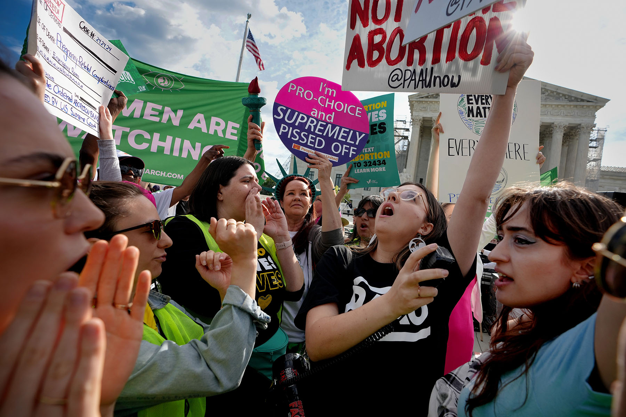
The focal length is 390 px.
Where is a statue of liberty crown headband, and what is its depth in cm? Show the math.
Location: (291, 177)
Endpoints: (267, 176), (316, 183)
Size in pixels = sqrt((316 - 267)**2 + (183 - 176)**2) = 49 px
Actual size ~ 23.4 cm
Depth = focal length * actual size / size in pixels = 390 * 23.4 / 49 = 186.2 cm
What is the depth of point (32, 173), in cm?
56.8
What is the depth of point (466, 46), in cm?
118.1
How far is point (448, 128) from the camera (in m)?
2.289
